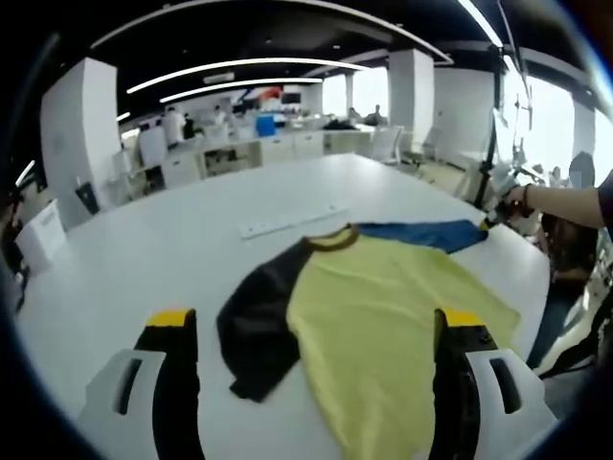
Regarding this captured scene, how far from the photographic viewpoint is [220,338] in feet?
0.734

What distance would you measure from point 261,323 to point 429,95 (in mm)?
4994

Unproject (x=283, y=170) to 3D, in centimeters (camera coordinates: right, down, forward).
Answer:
(-14.2, -25.5, 90.5)

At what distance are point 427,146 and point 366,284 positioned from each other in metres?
3.410

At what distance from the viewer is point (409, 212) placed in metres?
0.541

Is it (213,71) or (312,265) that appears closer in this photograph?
(312,265)

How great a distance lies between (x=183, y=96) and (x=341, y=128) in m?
5.686

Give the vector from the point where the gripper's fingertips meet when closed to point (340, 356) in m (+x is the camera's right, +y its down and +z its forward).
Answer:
(0.036, 0.117, 0.095)

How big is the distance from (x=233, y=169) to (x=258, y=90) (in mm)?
3710

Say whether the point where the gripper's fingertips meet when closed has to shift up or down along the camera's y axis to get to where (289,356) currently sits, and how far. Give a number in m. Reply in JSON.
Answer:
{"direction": "down", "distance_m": 0.116}

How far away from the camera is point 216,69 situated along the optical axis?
12.638 feet

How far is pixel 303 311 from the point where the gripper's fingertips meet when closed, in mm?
175

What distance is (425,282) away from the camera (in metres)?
0.315

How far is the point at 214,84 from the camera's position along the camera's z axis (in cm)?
468.5

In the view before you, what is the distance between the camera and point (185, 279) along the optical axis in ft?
1.099

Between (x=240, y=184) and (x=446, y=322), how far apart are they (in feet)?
2.647

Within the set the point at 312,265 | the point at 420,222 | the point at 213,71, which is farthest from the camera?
the point at 213,71

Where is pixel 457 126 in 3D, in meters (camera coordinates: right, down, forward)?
(3.243, -2.229, 3.349)

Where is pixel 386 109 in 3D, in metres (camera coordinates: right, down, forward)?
(1.883, -3.005, 4.431)

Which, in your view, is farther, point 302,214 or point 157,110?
point 157,110

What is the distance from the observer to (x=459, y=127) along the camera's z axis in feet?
10.880

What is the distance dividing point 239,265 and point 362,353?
0.272 meters

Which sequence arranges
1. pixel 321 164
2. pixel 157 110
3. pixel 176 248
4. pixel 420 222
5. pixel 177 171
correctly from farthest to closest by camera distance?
pixel 157 110
pixel 177 171
pixel 321 164
pixel 420 222
pixel 176 248

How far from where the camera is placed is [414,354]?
0.681 feet

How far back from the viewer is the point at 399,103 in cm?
364.1

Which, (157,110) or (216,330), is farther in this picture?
(157,110)

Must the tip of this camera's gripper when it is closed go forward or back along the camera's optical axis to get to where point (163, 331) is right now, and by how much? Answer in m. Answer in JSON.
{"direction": "back", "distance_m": 0.060}
